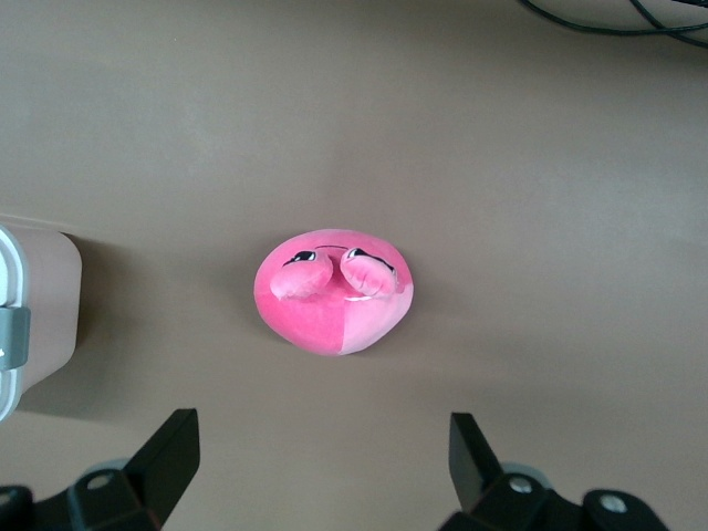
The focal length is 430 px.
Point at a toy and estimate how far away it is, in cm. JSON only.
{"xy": [333, 288], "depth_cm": 41.6}
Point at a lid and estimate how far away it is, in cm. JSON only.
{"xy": [13, 264], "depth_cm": 43.5}
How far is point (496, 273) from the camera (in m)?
0.572
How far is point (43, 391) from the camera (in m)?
0.599
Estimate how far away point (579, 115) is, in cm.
54.5
